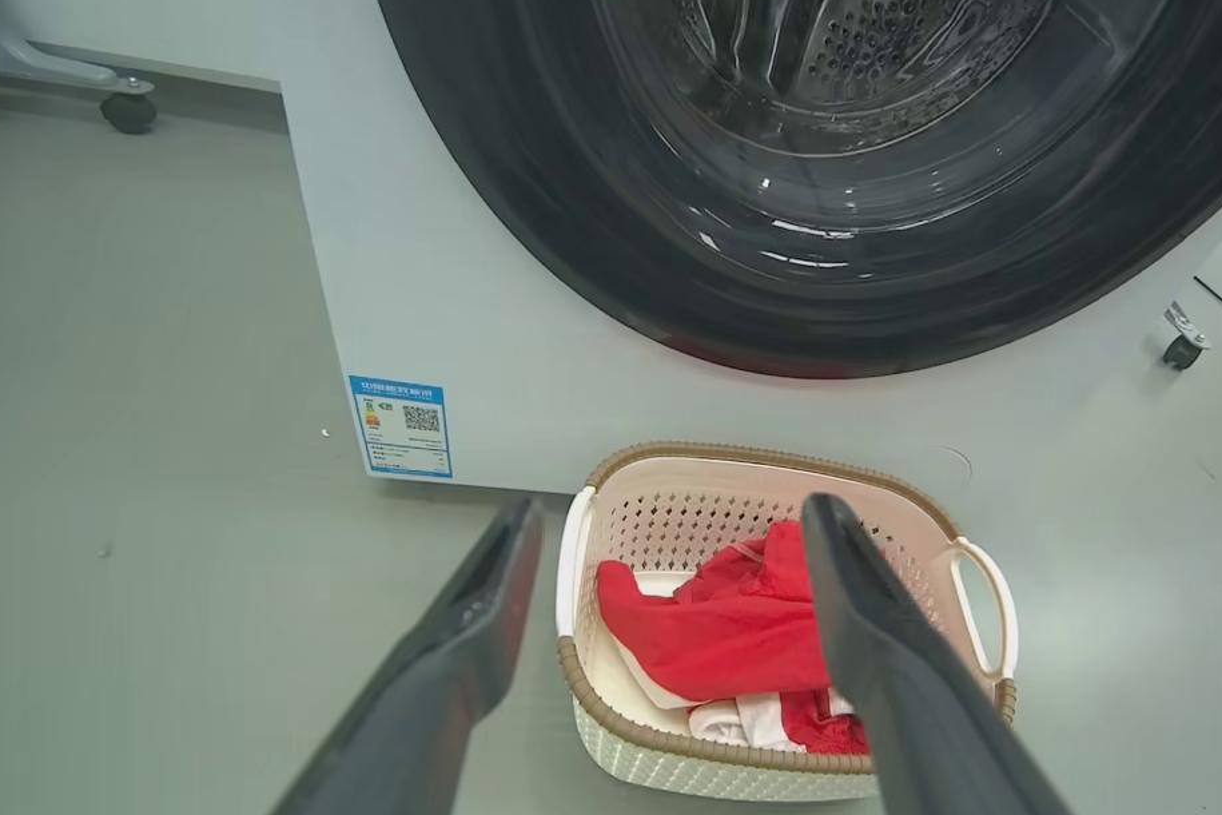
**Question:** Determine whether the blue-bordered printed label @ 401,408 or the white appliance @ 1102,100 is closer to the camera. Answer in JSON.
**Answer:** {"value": "white appliance"}

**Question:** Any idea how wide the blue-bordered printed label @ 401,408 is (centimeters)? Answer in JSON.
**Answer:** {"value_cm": 7.2}

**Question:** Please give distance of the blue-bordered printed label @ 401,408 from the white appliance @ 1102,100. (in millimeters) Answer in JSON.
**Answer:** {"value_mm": 516}

